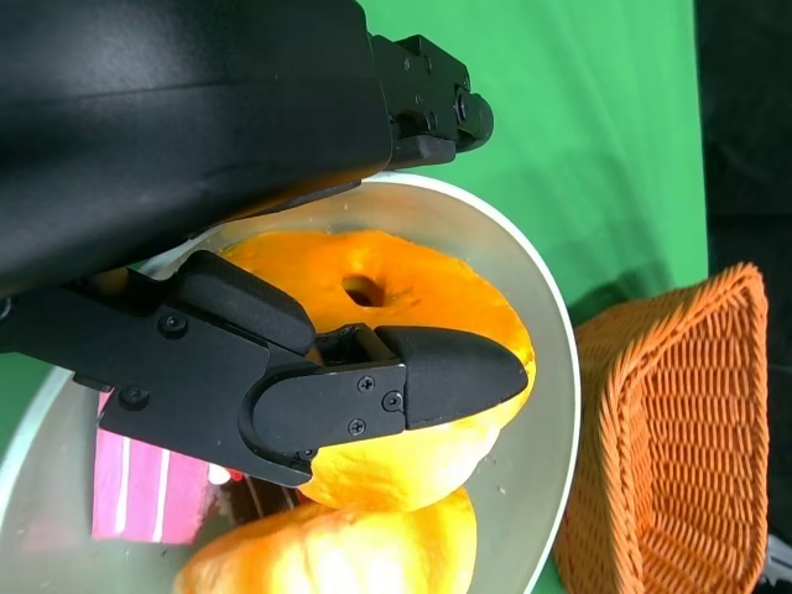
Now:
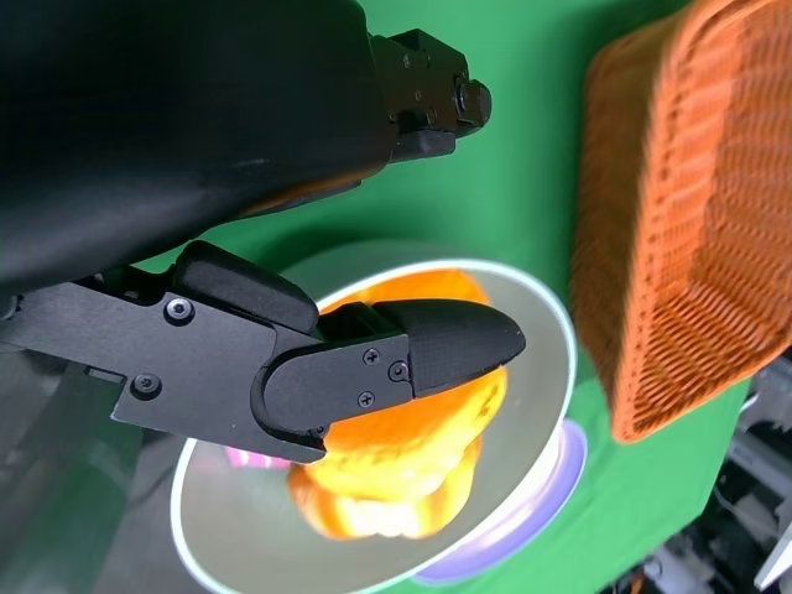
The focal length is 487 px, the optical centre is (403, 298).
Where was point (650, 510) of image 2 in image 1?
out of view
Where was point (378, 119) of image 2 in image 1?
on the gripper
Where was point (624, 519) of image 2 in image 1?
out of view
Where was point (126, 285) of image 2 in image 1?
on the gripper
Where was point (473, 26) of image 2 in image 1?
hidden
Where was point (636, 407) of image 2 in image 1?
out of view
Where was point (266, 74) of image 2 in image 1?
on the gripper
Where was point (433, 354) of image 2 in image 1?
moved
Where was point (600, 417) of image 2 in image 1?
out of view
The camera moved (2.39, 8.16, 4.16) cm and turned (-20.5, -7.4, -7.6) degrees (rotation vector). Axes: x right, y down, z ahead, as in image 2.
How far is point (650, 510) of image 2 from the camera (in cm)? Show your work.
Same point in image 1: out of view, so can't triangulate
Depth by eye ≈ 66.6 cm
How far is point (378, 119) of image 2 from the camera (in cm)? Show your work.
Same point in image 1: it moves with the camera, so can't triangulate
Depth by eye ≈ 10.0 cm
